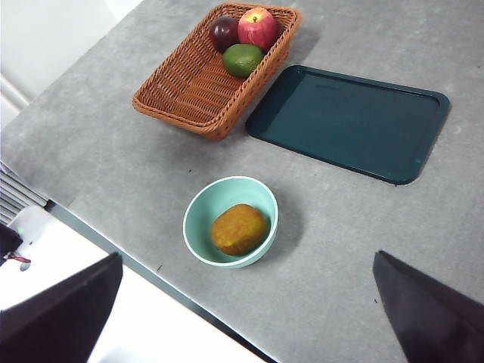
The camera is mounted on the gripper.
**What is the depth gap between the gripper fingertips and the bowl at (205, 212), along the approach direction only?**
30.3 cm

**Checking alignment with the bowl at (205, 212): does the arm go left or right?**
Left

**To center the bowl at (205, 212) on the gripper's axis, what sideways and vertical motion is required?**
Left 5.7 cm, down 13.2 cm

